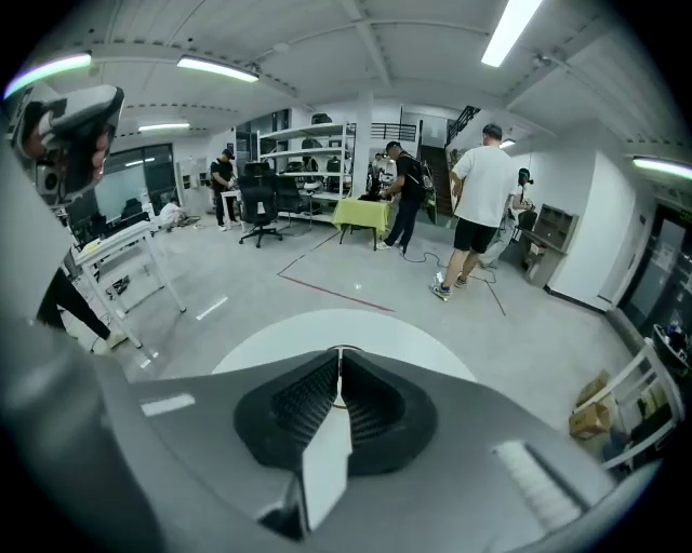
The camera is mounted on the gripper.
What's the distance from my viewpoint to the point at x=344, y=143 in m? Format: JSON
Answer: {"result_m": 2.78}
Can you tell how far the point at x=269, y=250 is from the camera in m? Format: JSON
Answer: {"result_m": 2.76}
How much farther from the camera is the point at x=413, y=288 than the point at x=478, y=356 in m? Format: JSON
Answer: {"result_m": 0.84}
